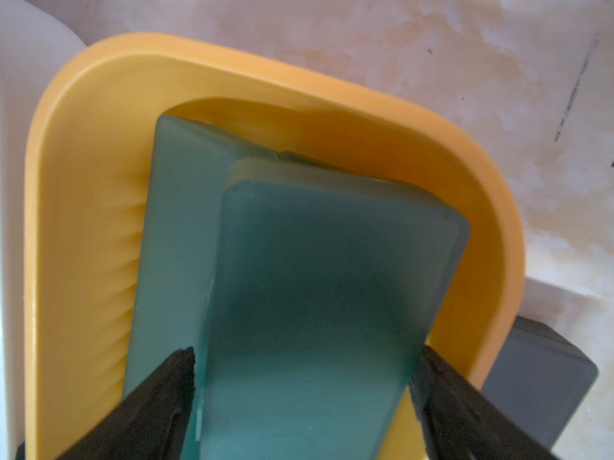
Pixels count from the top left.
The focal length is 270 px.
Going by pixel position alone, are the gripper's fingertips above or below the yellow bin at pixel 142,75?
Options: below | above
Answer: below
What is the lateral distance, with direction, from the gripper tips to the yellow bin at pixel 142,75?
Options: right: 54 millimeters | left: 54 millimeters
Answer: left: 54 millimeters
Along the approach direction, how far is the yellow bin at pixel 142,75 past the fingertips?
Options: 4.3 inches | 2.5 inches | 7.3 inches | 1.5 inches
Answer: 1.5 inches
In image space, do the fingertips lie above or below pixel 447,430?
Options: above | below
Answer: above
